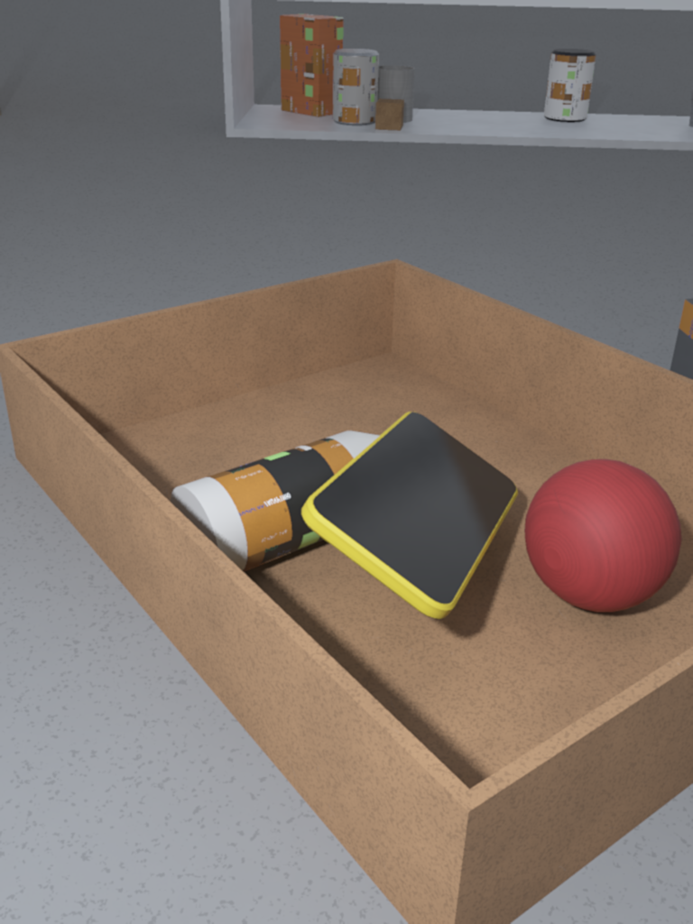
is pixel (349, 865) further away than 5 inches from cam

Yes.

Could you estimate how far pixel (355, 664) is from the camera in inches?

16.1 inches.

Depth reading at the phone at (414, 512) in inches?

16.5 inches.

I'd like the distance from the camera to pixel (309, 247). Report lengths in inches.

37.8 inches.

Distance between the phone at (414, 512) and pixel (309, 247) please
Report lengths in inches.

23.6 inches.

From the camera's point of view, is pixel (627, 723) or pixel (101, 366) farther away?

Pixel (101, 366).

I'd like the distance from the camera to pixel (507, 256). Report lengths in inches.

37.3 inches.

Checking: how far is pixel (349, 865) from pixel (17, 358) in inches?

13.1 inches.

